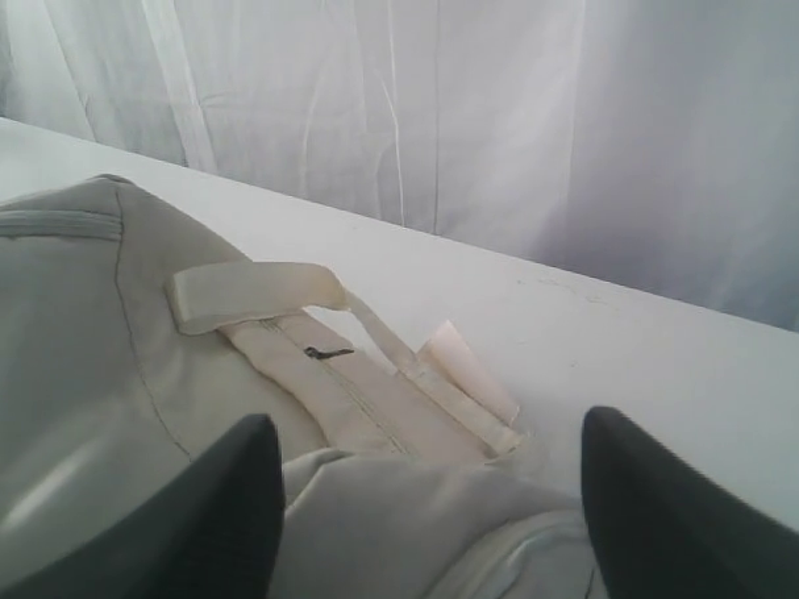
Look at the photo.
<question>For this image, determine the depth of the zipper @ column 88, row 224. Use centimeters.</question>
<answer>40.1 cm.</answer>
<question>What is the lateral distance, with direction, from the gripper tips to the zipper @ column 88, row 224? Use centimeters.</question>
<answer>20.1 cm to the left.</answer>
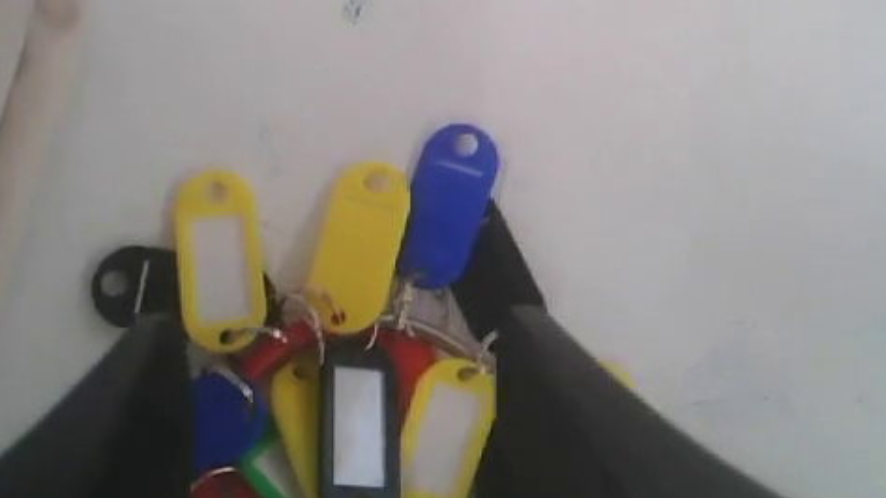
<question>For this image, determine the depth of the yellow tag @ column 452, row 407. Use centimeters.</question>
<answer>23.4 cm.</answer>
<question>What is the lateral distance, with direction, from the gripper tips to the yellow tag @ column 452, row 407? Use centimeters.</question>
<answer>3.1 cm to the right.</answer>
